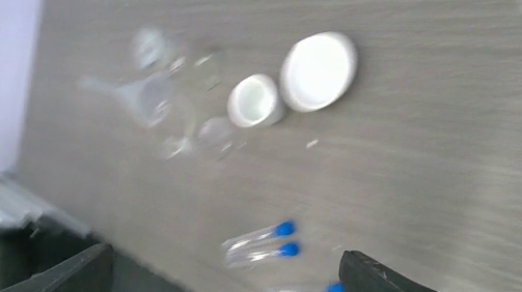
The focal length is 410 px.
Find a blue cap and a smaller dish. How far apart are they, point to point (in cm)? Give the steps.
Blue cap: at (285, 229), depth ≈ 37.6 cm
Smaller dish: at (318, 71), depth ≈ 35.6 cm
Difference across the image ≈ 14.2 cm
Depth difference = 37.6 - 35.6 = 2.0 cm
Total distance = √(difference across the image² + depth difference²) = √(14.2² + 2.0²) = 14.3 cm
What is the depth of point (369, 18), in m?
0.339
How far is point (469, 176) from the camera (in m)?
0.291
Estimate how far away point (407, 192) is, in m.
0.318
